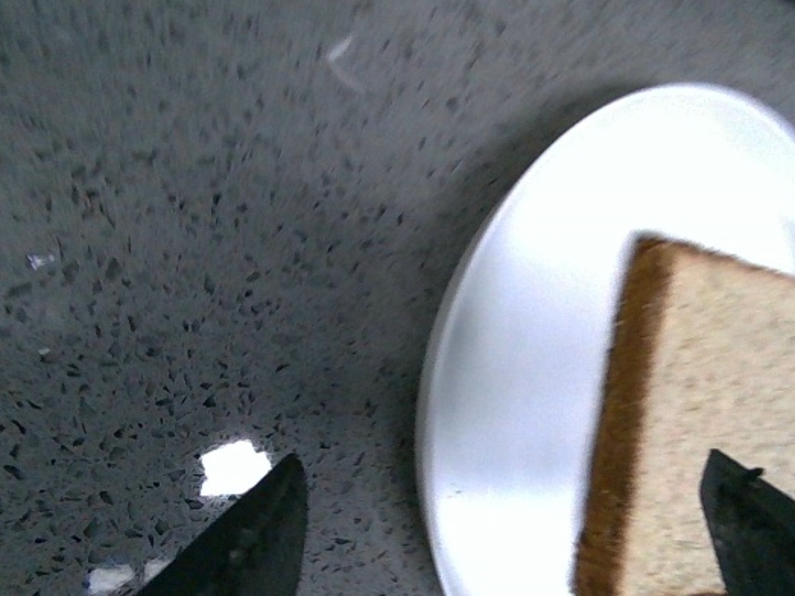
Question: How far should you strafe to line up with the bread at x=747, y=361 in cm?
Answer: Right 7.9 cm

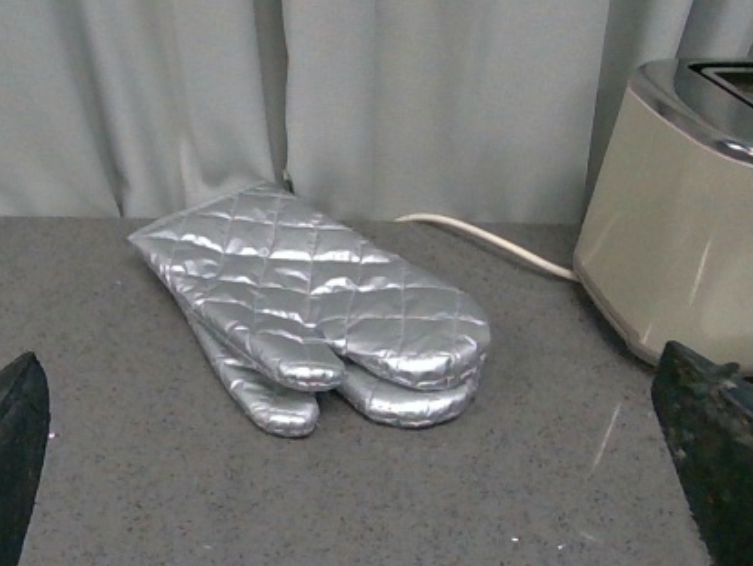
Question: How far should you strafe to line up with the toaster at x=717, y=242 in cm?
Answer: Right 26.1 cm

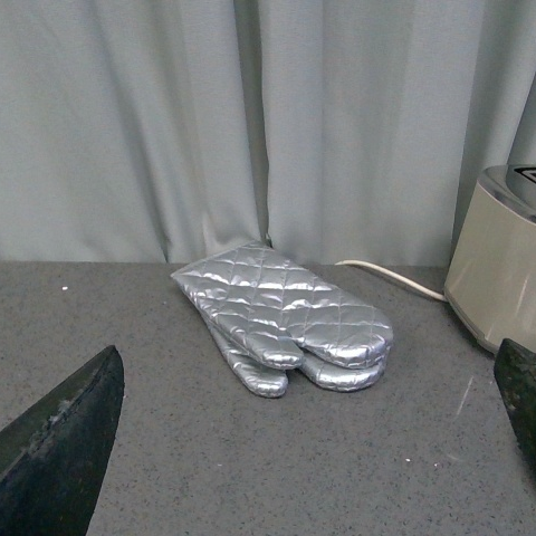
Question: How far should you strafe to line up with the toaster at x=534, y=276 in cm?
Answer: Right 26.0 cm

